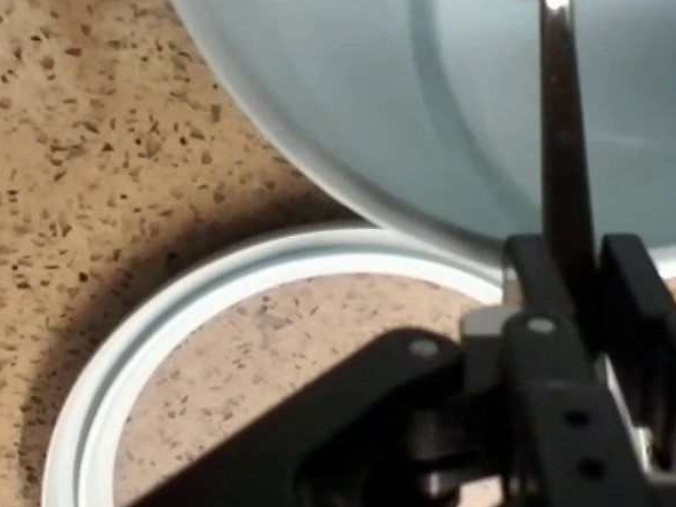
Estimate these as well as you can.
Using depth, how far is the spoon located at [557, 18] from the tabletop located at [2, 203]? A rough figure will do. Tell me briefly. 16 cm or so.
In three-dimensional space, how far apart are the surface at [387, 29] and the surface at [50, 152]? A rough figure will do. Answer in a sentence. They're about 10 cm apart.
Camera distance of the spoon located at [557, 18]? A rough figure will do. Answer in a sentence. The camera is 18 cm from the spoon located at [557, 18].
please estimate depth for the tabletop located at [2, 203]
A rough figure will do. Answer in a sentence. The camera is 25 cm from the tabletop located at [2, 203].
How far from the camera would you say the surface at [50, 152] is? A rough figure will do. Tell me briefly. About 25 cm.
